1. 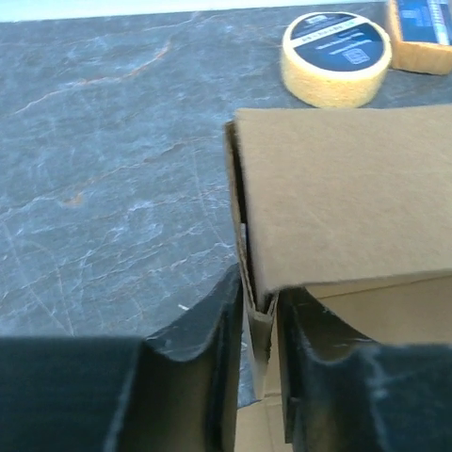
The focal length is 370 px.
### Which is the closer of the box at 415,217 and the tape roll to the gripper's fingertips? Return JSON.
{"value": "box"}

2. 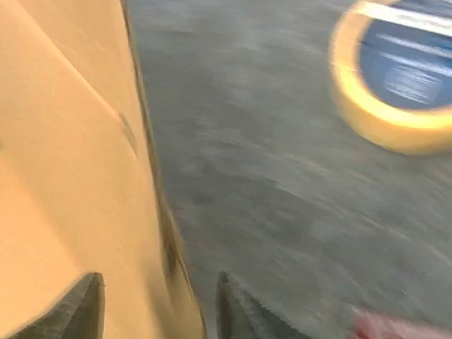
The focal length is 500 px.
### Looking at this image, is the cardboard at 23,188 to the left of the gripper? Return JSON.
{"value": true}

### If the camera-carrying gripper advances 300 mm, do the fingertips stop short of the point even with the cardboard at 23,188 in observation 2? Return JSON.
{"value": false}

